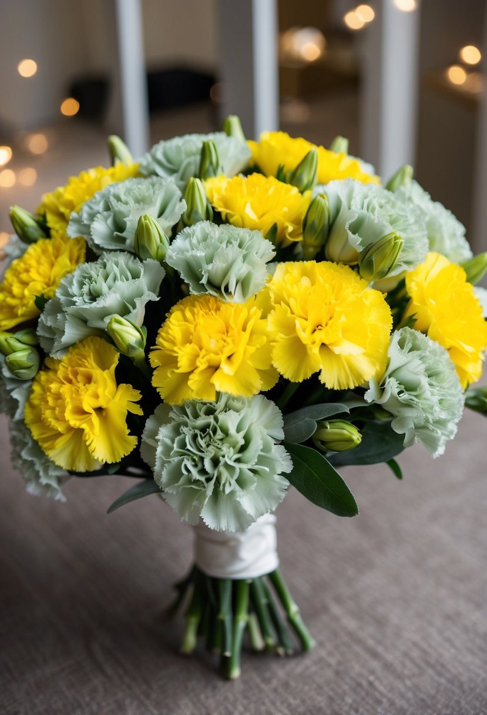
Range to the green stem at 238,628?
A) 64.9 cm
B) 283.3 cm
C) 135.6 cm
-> A
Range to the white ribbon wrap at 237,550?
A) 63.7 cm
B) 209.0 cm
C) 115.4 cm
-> A
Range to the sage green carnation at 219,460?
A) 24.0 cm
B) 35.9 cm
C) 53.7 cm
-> C
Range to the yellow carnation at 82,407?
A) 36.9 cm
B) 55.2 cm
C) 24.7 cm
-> B
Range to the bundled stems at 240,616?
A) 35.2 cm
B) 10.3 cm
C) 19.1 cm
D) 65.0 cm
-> D
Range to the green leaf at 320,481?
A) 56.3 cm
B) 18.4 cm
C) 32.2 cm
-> A
